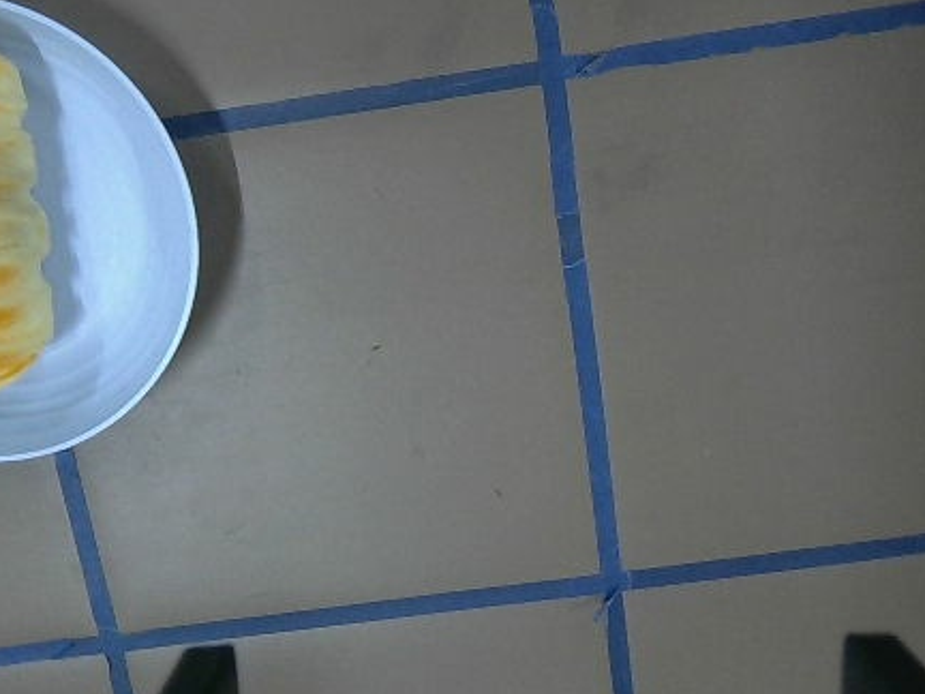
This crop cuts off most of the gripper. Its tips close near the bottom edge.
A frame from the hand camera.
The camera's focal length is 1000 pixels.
The along-axis distance from the fingertips to the plate at (120, 266) works out to 29.0cm.
In the photo, the plate at (120, 266) is found to the left of the gripper.
